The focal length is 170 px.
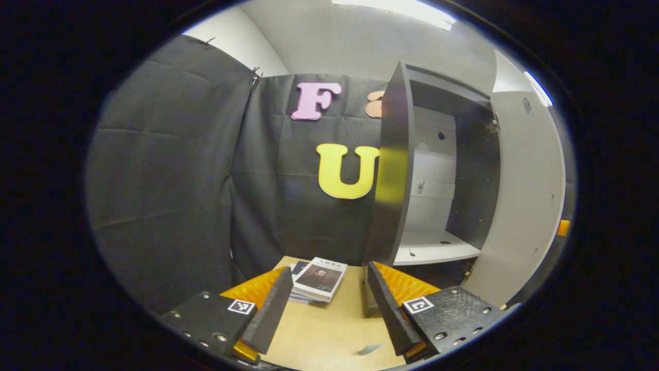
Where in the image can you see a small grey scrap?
(370,349)

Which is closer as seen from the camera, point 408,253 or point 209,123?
point 408,253

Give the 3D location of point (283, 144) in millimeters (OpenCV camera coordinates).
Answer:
(-268, -301, 924)

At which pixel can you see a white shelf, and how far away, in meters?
(432, 249), 0.444 meters

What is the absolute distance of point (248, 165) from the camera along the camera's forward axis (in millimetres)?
900

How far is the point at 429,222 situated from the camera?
657 millimetres

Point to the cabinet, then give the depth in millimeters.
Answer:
(391, 170), 498 millimeters

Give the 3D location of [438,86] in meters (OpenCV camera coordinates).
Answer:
(0.371, -0.389, 0.349)

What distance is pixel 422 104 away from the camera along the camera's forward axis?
56.7 centimetres

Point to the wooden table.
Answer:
[319, 330]

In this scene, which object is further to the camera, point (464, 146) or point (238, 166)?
point (238, 166)

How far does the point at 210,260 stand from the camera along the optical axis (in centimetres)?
65.8

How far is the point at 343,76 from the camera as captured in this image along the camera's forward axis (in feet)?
3.110

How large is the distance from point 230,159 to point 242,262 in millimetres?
794

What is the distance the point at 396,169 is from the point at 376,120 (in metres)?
0.633

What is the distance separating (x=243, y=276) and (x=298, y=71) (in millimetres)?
3301

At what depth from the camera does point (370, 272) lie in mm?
130

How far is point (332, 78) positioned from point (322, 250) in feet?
4.362

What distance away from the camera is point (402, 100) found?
0.377 meters

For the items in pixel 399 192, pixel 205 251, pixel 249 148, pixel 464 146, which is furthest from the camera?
pixel 249 148

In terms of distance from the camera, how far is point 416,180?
651mm
